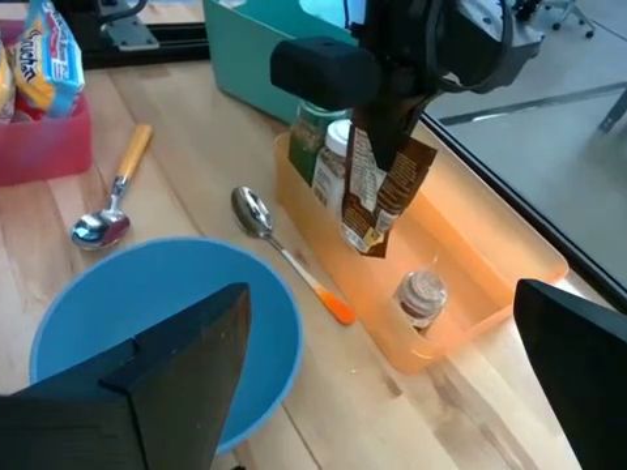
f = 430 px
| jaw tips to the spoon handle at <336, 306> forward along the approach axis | 9.2 inches |
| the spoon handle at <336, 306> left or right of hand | left |
